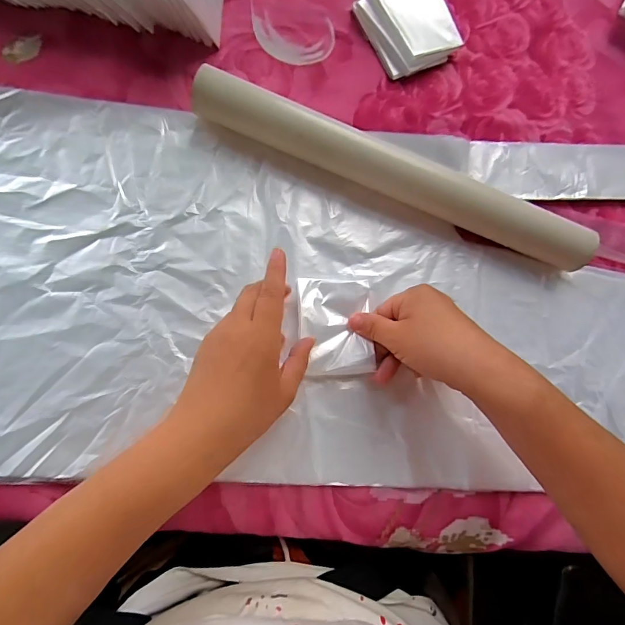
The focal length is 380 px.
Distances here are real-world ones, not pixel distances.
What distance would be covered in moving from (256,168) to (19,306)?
0.736 feet

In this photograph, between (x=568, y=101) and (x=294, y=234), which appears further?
(x=568, y=101)

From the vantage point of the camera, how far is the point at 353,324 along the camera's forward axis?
32.1 centimetres

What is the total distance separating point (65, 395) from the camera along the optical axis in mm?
299

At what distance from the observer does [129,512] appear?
229mm

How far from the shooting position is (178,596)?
0.310 metres

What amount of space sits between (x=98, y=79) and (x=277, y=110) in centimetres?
16.4

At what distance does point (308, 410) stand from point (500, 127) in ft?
1.050

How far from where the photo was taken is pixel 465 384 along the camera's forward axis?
0.835 ft

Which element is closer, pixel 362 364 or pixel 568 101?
pixel 362 364

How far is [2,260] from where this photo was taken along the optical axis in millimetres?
303

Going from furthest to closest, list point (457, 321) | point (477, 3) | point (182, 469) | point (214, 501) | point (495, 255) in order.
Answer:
1. point (477, 3)
2. point (495, 255)
3. point (214, 501)
4. point (457, 321)
5. point (182, 469)

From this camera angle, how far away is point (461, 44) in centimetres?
36.6

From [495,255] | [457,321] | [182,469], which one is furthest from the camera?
[495,255]

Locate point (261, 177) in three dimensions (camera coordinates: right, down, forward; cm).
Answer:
(-4.5, -11.9, 33.8)

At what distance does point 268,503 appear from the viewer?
0.307 meters

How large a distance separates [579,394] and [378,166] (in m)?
0.270

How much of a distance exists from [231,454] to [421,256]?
9.05 inches

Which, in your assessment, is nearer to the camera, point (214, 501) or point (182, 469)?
point (182, 469)

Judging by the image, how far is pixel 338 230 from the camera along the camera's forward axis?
338 millimetres

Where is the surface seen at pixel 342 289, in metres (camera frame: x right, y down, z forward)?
(0.026, -0.020, 0.326)

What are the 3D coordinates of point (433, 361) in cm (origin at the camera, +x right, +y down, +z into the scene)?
(8.3, 3.4, 26.5)

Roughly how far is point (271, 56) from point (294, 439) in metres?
0.345
